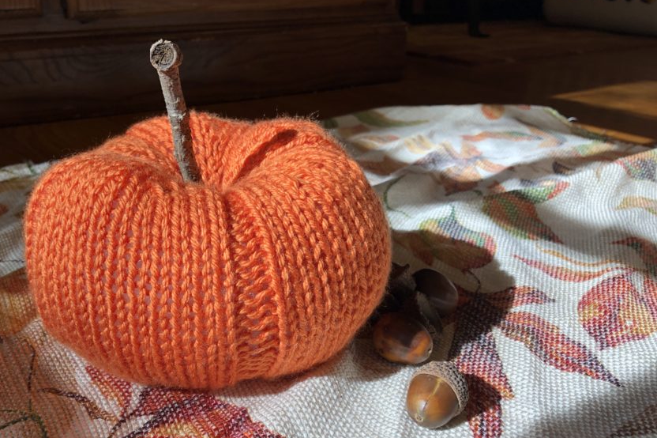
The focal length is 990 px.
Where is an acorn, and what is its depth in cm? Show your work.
Pixel: (436, 394)
Endpoints: (420, 424), (452, 364)
Size in pixels = sqrt((452 - 420)^2 + (424 - 364)^2) = 68 px
Physical size ≈ 2.1 cm
Distance from the camera = focal length * physical size / size in pixels = 990 * 2.1 / 68 = 30.6 cm
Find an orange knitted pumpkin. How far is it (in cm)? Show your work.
Pixel: (206, 252)
Endpoints: (28, 262), (387, 243)
Size in pixels = sqrt((387 - 28)^2 + (262 - 243)^2) = 360 px
Physical size ≈ 10.7 cm
Distance from the camera = focal length * physical size / size in pixels = 990 * 10.7 / 360 = 29.4 cm
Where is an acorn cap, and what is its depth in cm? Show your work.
Pixel: (448, 378)
Endpoints: (425, 363), (467, 395)
Size in pixels = sqrt((467 - 425)^2 + (395 - 363)^2) = 53 px
Physical size ≈ 1.6 cm
Distance from the camera = focal length * physical size / size in pixels = 990 * 1.6 / 53 = 29.9 cm
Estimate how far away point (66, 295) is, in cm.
29.5
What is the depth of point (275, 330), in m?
0.293
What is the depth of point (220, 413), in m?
0.307
